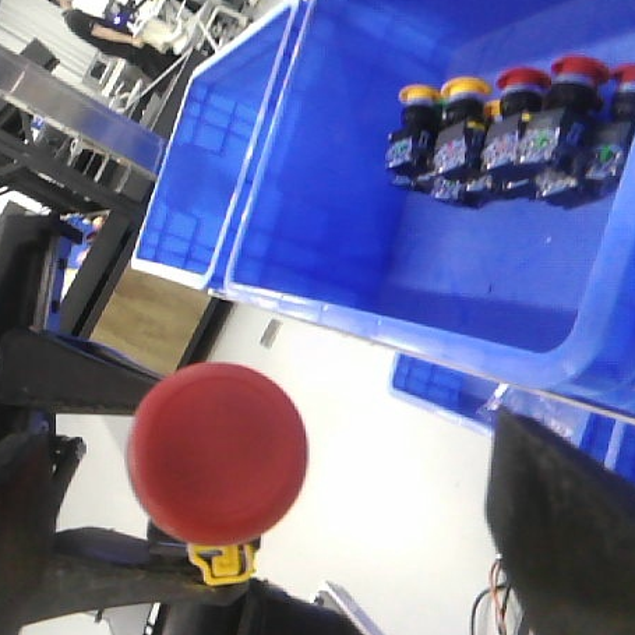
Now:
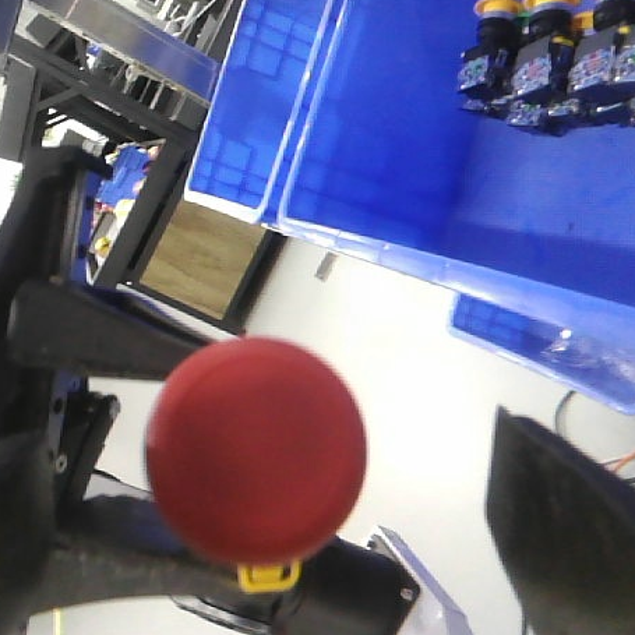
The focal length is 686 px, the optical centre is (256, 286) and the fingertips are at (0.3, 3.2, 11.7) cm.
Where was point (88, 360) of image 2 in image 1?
[65, 398]
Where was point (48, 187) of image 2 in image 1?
[25, 250]
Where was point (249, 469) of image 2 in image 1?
[210, 467]
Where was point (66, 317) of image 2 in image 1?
[45, 360]
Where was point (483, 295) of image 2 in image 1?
[411, 347]
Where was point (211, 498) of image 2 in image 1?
[180, 491]
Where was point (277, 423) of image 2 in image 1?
[231, 430]
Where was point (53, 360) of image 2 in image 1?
[34, 399]
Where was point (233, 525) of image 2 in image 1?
[201, 510]
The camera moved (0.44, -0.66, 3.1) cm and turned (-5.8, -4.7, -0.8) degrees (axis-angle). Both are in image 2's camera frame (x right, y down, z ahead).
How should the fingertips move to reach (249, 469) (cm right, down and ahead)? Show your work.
Same point in image 1: (210, 467)
Lens distortion: small
Corrected for the turn = (210, 467) rotated by (5.8, 4.7, 0.8) degrees = (265, 394)
Shift in y = 394 - 469 = -75 px
Pixels from centre = 394 - 286 = 108 px
Depth = (focal length * move down - pixels from centre * move ahead) / shift = (686 * (-0.66) - 108 * 3.1) / (-75) = (-452.76 - 334.8) / (-75) = -787.56 / (-75) = 10.5 cm
Right of the camera = (x - centre x) * depth / focal length = (249 - 256) * 10.5 / 686 = -0.1 cm
Down from the camera = (y - centre y) * depth / focal length = (469 - 286) * 10.5 / 686 = 2.8 cm
Offset = (right, down, depth) - fingertips = (-0.1, 2.8, 10.5) - (0.3, 3.2, 11.7) = (-0.4, -0.4, -1.2) cm
Between the fingers? yes
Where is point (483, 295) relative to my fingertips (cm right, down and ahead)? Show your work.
Same point in image 1: (411, 347)
Lens distortion: small
Corrected for the turn = (411, 347) rotated by (5.8, 4.7, 0.8) degrees = (470, 281)
Shift in y = 281 - 295 = -14 px
Pixels from centre = 281 - 286 = -5 px
Depth = (focal length * move down - pixels from centre * move ahead) / shift = (686 * (-0.66) - (-5) * 3.1) / (-14) = (-452.76 - (-15.5)) / (-14) = -437.26 / (-14) = 31.2 cm
Right of the camera = (x - centre x) * depth / focal length = (483 - 256) * 31.2 / 686 = 10.3 cm
Down from the camera = (y - centre y) * depth / focal length = (295 - 286) * 31.2 / 686 = 0.4 cm
Offset = (right, down, depth) - fingertips = (10.3, 0.4, 31.2) - (0.3, 3.2, 11.7) = (10.0, -2.8, 19.5) cm
Between the fingers? no
